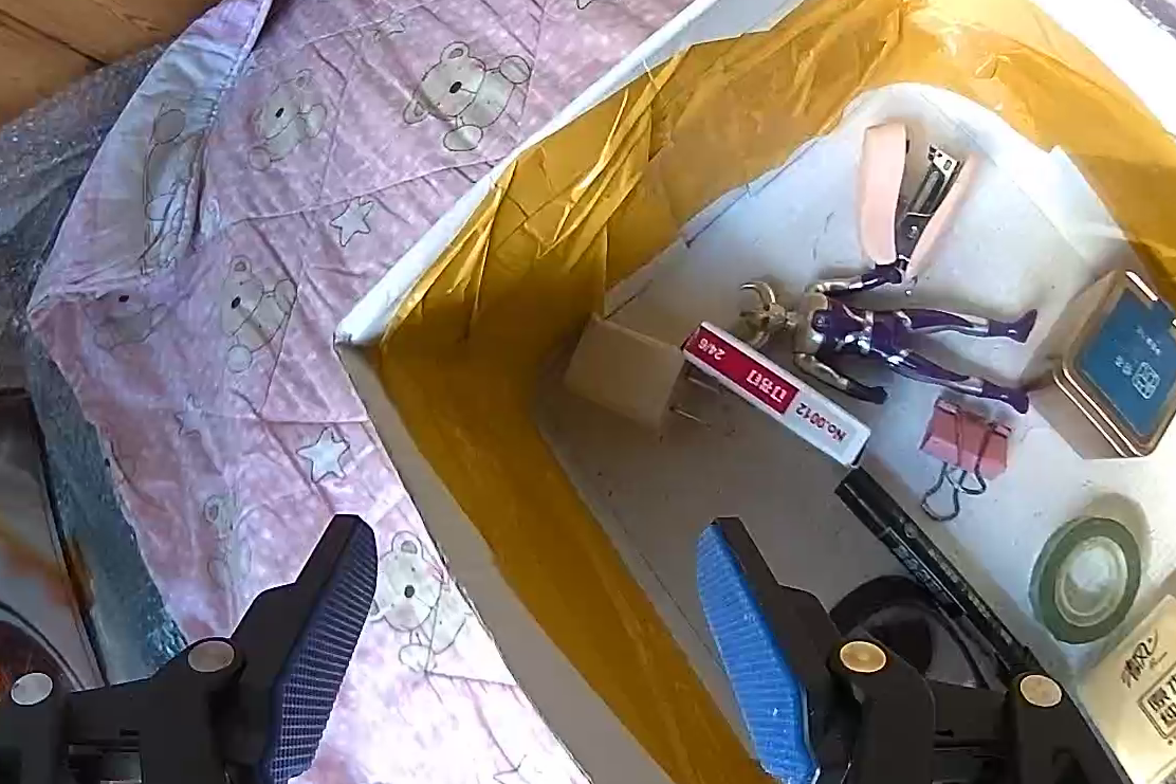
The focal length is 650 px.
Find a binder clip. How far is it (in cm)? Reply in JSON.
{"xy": [966, 439], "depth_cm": 19.3}
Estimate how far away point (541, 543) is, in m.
0.189
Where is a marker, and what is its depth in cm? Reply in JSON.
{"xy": [928, 562], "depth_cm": 19.0}
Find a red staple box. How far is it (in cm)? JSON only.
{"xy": [773, 393], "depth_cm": 20.0}
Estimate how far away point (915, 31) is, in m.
0.192
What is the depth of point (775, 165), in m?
0.237
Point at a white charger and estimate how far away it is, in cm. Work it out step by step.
Location: (622, 370)
Opposite edges: (575, 348), (674, 392)
Apparent span = sqrt((674 - 575)^2 + (392 - 348)^2) = 108 px
Real span ≈ 4.1 cm
Depth = focal length * real span / apparent span = 650 * 4.1 / 108 = 24.7 cm
